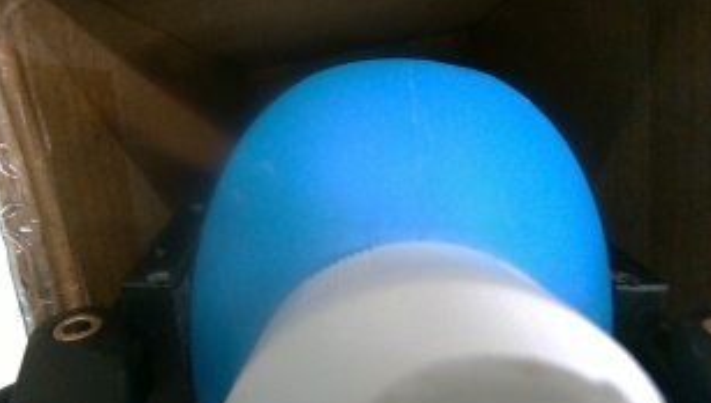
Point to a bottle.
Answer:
[401, 267]

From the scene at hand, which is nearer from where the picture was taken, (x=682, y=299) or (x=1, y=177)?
(x=1, y=177)

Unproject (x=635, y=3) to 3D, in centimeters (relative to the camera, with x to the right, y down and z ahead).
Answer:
(4.8, -3.4, 8.8)

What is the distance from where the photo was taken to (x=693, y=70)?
0.078 meters

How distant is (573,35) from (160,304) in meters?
0.091

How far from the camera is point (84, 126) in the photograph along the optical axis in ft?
0.244

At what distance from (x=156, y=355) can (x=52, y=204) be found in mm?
26

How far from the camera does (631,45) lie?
9.1 cm

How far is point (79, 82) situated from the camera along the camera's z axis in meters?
0.074

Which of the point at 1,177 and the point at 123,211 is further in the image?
the point at 123,211

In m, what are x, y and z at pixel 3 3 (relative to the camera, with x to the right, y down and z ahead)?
(-0.043, -0.024, 0.058)

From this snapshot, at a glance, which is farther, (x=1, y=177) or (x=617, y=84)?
(x=617, y=84)

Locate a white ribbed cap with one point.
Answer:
(443, 371)

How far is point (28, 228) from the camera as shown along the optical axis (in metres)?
0.061

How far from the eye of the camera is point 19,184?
0.197 ft

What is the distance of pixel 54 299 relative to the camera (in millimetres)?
61

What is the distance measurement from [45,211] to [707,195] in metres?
0.094

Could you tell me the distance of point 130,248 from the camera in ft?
0.266

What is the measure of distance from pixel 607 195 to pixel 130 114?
90 mm
